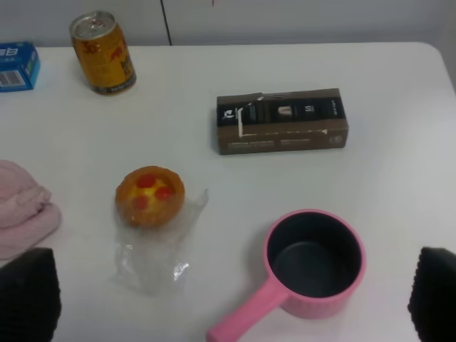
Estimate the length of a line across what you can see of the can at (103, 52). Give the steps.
Real size ≈ 6.2 cm
Edges: (78, 61), (127, 44)
Apparent size = √((127 - 78)² + (61 - 44)²) = 52 px
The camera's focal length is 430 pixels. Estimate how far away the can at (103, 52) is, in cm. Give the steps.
Depth = focal length × real size / apparent size = 430 × 6.2 / 52 = 51.3 cm
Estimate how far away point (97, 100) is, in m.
0.559
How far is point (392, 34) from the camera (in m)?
0.612
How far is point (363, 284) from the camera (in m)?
0.375
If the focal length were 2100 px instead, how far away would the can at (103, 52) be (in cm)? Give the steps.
Depth = focal length × real size / apparent size = 2100 × 6.2 / 52 = 250.4 cm
